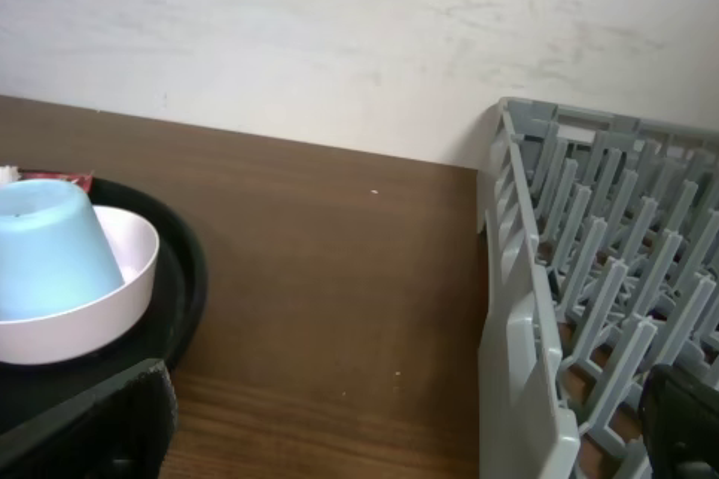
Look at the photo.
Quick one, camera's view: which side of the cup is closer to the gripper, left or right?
right
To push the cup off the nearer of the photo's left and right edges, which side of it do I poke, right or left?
right
